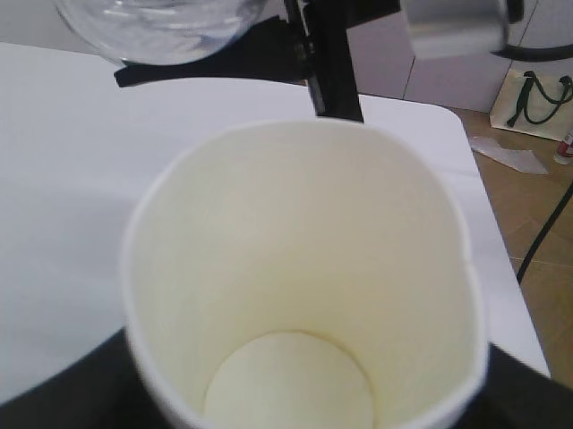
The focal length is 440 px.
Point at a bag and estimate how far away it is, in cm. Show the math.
Position in the image: (534, 105)
Endpoints: (528, 133), (540, 75)
Apparent size = √((540 − 528)² + (133 − 75)²) = 59 px
True size ≈ 25.8 cm
Distance = focal length × true size / apparent size = 440 × 25.8 / 59 = 192.4 cm
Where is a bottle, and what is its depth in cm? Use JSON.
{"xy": [564, 154], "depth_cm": 185.9}
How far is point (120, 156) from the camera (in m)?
0.365
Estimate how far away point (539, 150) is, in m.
1.911
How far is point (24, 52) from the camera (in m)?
0.499
